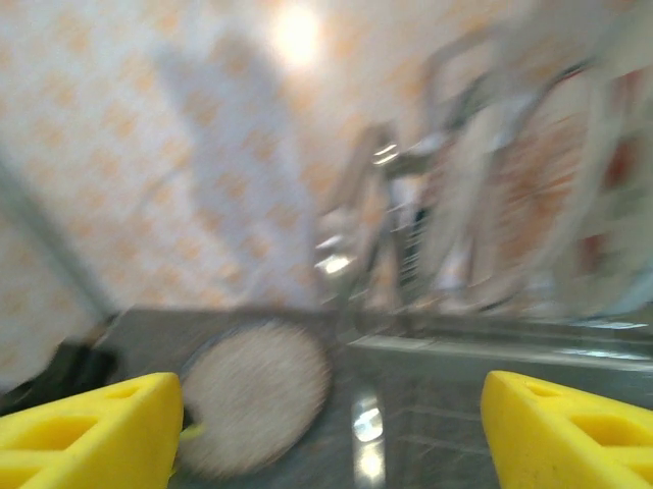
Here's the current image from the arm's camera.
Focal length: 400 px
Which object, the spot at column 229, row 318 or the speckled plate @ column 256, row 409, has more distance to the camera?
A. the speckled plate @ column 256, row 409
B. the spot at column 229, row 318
B
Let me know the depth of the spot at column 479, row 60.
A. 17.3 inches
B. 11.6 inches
A
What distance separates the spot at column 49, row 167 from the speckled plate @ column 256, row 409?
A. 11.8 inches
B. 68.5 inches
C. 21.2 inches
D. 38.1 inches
C
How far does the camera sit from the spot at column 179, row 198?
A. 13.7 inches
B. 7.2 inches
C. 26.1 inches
C
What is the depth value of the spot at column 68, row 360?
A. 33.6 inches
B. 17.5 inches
B
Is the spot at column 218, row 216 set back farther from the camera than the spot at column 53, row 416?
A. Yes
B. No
A
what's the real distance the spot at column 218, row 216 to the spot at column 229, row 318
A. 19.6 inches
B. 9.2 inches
B
